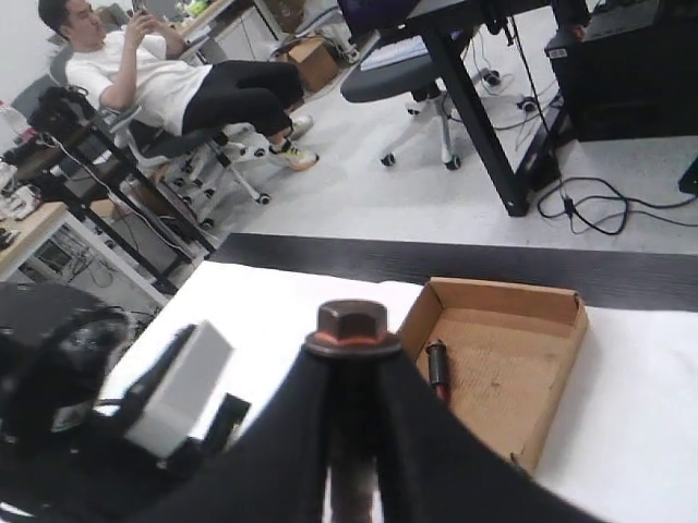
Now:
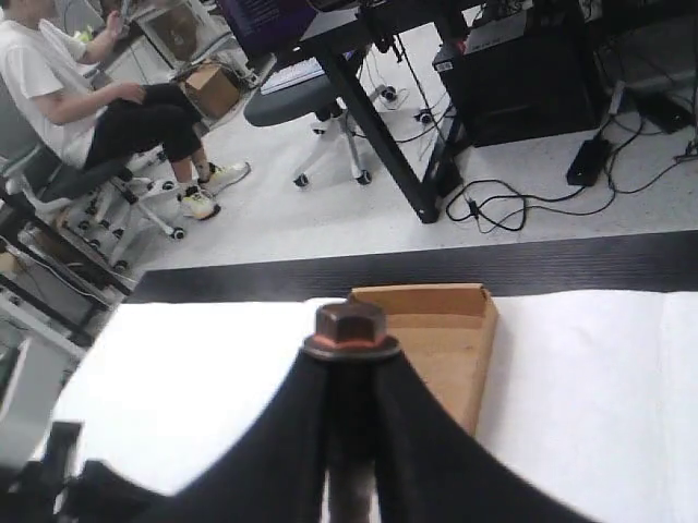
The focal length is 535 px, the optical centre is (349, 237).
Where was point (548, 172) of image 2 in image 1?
[658, 176]
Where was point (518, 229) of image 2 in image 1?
[615, 233]
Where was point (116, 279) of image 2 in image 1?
[201, 235]
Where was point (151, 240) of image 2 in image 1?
[238, 202]
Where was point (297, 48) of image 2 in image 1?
[402, 25]
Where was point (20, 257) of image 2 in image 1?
[119, 205]
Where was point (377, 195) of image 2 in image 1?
[465, 182]
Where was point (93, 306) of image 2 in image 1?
[178, 258]
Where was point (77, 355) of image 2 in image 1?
[159, 301]
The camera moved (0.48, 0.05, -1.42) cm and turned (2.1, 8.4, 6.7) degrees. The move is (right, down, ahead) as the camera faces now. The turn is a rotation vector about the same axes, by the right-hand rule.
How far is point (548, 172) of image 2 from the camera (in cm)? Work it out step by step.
Same point in image 1: (658, 176)
Lens distortion: small
Without the rotation = (658, 176) rotated by (-2.1, -8.4, -6.7) degrees = (553, 171)
Parallax in x = 553 - 548 = 5 px, too small to triangulate
Estimated depth ≈ 165.1 cm
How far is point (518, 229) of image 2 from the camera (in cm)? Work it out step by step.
Same point in image 1: (615, 233)
Lens distortion: small
Without the rotation = (615, 233) rotated by (-2.1, -8.4, -6.7) degrees = (522, 227)
Parallax in x = 522 - 518 = 4 px, too small to triangulate
Estimated depth ≈ 155.8 cm
